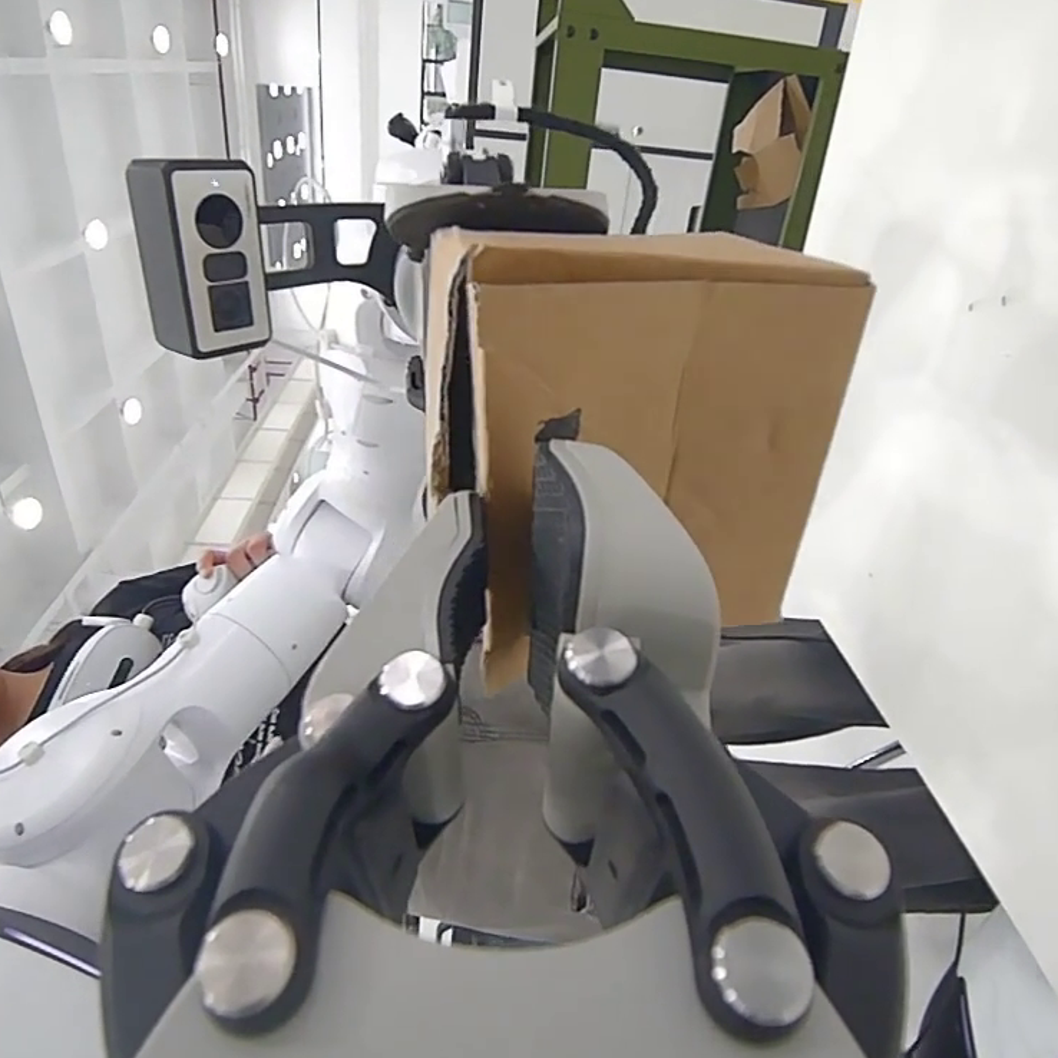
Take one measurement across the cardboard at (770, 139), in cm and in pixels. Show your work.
Real size ≈ 14.8 cm
Endpoints: (770, 89), (770, 207)
Size in the image = 207 − 89 = 118 px
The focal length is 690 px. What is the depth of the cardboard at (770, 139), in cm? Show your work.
Depth = focal length × real size ÷ size in the image = 690 × 14.8 ÷ 118 = 86.5 cm
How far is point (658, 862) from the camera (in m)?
0.071
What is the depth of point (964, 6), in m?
0.339
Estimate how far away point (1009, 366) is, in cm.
32.2
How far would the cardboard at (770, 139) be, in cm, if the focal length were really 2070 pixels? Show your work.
Depth = focal length × real size ÷ size in the image = 2070 × 14.8 ÷ 118 = 259.6 cm
